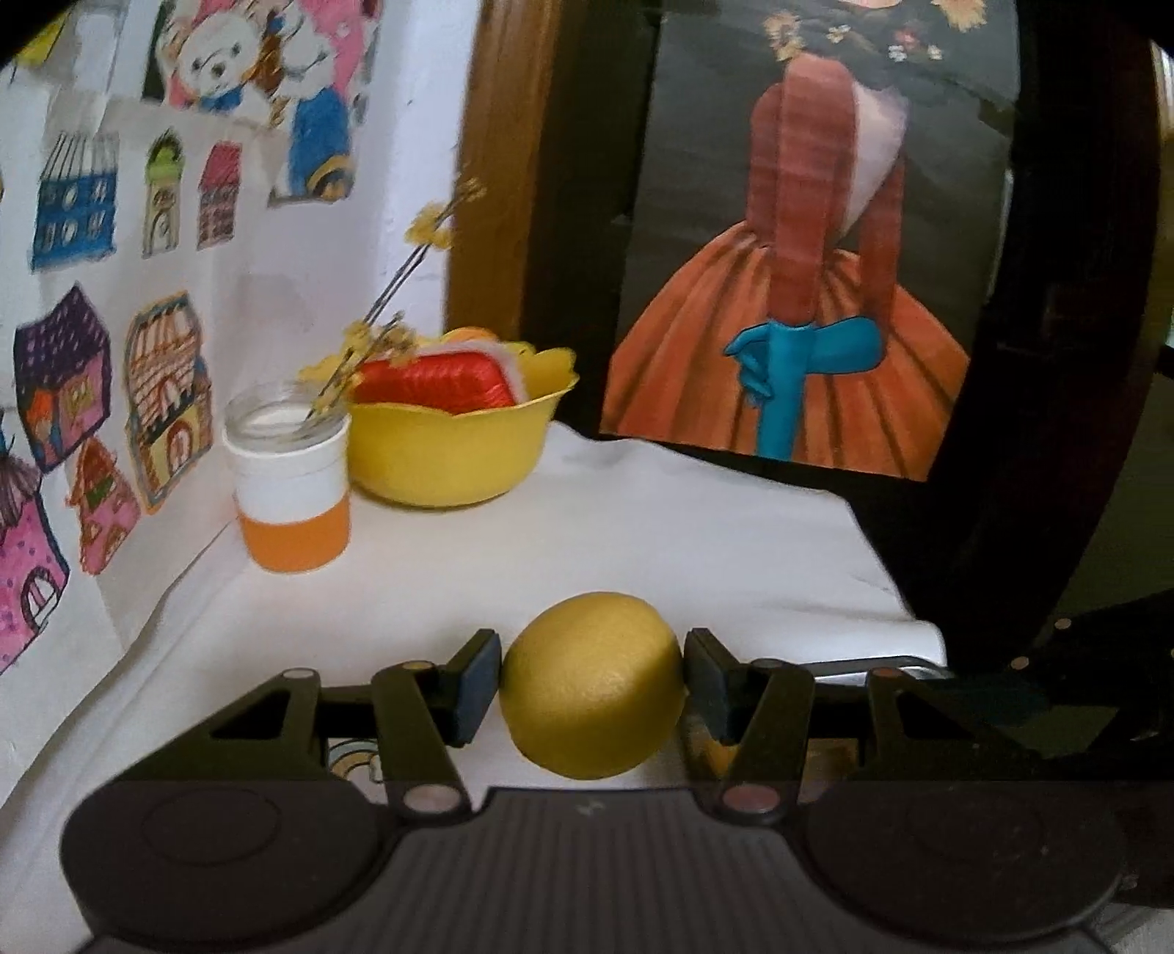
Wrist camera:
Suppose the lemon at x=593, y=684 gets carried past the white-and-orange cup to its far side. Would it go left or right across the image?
left
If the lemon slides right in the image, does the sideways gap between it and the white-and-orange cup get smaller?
no
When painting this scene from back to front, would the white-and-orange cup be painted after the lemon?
no
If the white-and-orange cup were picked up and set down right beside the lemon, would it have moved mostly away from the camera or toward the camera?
toward the camera
